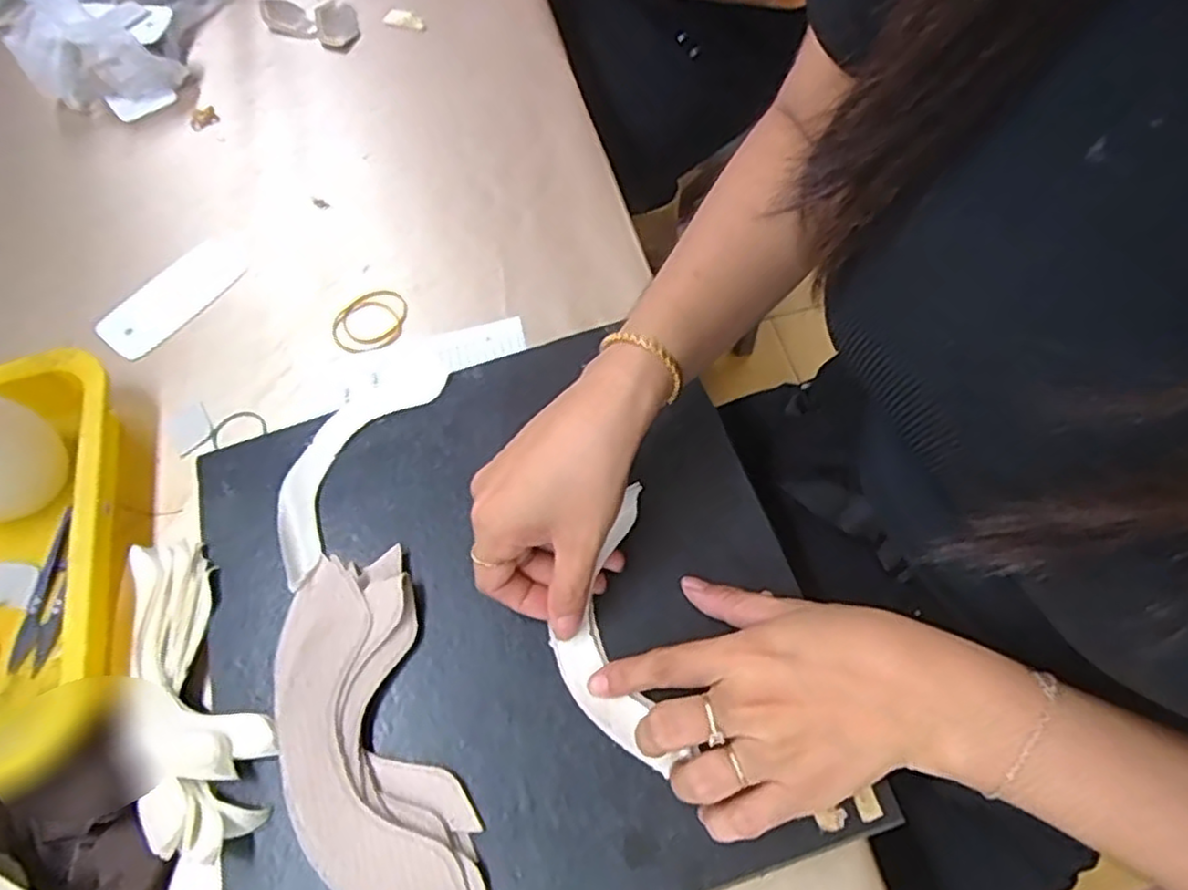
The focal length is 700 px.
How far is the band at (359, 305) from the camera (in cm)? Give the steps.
Edges: (333, 321), (406, 320)
Actual size across the line of sight ≈ 5.1 cm
Apparent size = √((406 - 333)² + (321 - 320)²) = 73 px
Distance from the camera = focal length · actual size / apparent size = 700 · 5.1 / 73 = 48.9 cm
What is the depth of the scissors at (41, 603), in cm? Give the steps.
Edges: (71, 510), (16, 675)
Actual size across the line of sight ≈ 10.1 cm
Apparent size = √((71 - 16)² + (675 - 510)²) = 174 px
Distance from the camera = focal length · actual size / apparent size = 700 · 10.1 / 174 = 40.6 cm
